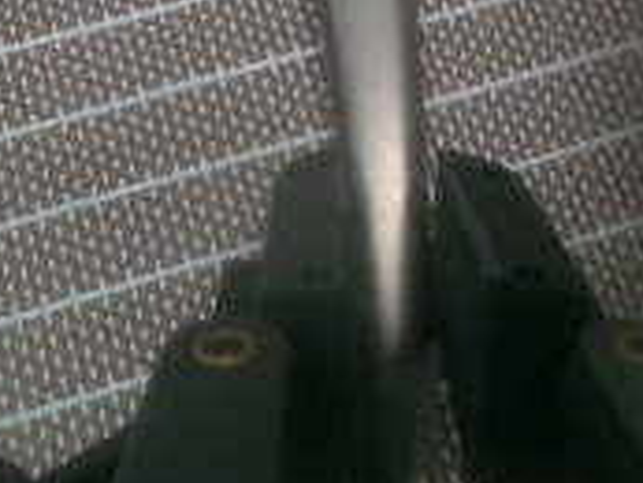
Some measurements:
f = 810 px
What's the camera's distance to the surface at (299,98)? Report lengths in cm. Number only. 10.9
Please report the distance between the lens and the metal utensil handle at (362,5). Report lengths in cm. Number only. 9.5
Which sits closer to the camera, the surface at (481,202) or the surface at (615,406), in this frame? surface at (615,406)
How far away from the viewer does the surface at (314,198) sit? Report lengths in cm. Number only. 9.0
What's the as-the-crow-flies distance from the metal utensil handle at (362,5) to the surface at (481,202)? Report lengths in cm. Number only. 2.8
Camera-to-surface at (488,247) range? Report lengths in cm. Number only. 7.8
